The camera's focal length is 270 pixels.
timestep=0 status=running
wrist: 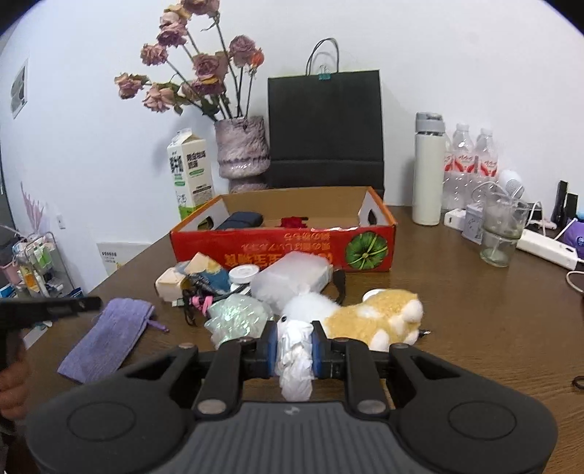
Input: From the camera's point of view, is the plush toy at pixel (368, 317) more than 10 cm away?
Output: Yes
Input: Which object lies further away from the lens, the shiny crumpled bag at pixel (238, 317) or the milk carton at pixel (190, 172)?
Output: The milk carton
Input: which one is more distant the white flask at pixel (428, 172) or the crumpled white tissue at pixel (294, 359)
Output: The white flask
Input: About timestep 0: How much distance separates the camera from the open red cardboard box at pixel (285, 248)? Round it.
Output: 36 cm
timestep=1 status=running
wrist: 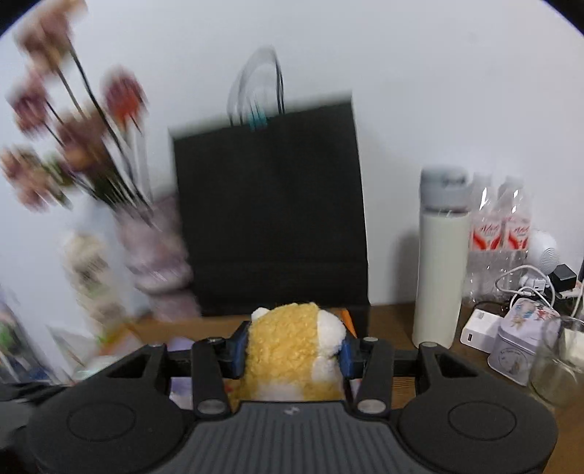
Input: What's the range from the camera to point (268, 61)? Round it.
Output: 34 cm
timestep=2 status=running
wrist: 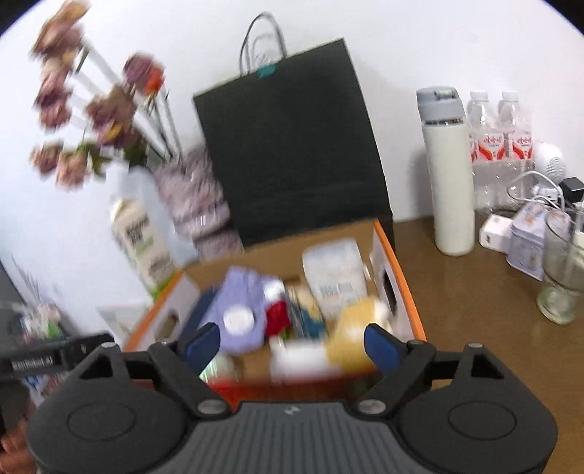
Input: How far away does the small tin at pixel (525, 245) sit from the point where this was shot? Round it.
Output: 25 cm
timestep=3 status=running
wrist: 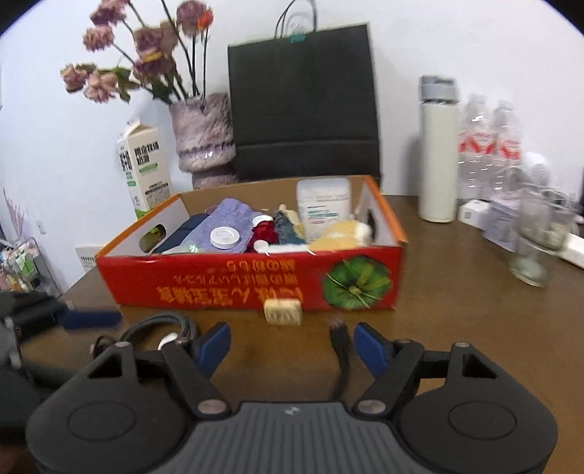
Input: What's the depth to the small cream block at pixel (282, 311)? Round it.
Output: 23 cm
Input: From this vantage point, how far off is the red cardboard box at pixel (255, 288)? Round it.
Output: 24 cm
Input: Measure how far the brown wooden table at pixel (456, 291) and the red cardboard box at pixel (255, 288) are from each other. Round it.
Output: 20 cm
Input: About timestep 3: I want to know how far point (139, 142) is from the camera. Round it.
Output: 40 cm
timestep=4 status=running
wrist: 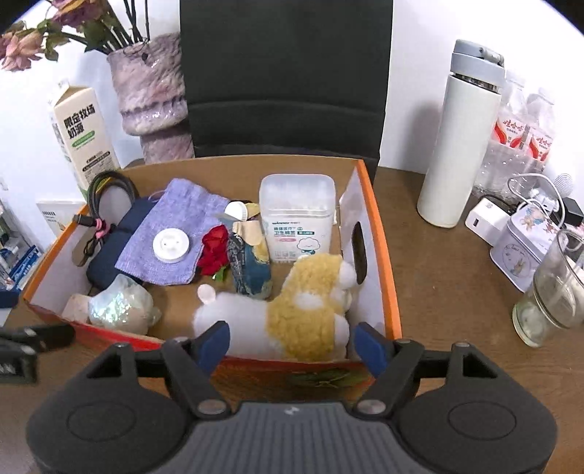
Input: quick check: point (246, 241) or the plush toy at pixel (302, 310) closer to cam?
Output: The plush toy at pixel (302, 310)
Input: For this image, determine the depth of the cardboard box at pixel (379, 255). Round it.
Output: 19 cm
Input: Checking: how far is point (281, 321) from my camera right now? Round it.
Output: 17 cm
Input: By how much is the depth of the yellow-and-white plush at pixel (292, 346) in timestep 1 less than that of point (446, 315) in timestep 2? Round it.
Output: 17 cm
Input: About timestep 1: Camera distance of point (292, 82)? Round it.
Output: 35 cm
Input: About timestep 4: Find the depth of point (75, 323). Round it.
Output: 16 cm
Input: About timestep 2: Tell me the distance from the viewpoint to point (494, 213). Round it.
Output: 38 cm
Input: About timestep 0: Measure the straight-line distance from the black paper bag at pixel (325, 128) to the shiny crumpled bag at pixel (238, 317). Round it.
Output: 45 cm
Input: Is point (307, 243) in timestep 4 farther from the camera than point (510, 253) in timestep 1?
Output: No
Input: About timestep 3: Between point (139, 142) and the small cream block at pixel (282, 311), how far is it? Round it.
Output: 41 cm
